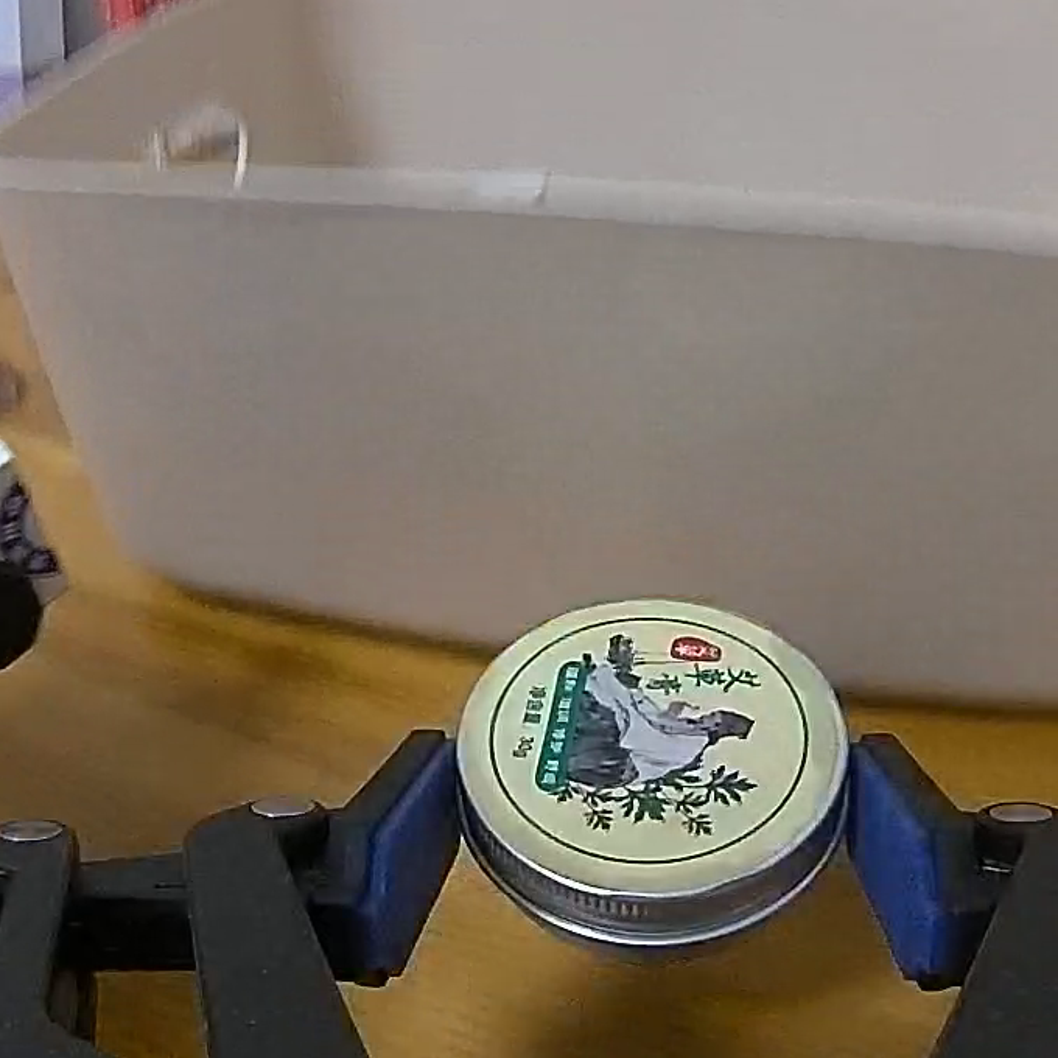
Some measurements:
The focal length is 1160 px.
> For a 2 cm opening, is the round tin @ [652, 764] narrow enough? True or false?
false
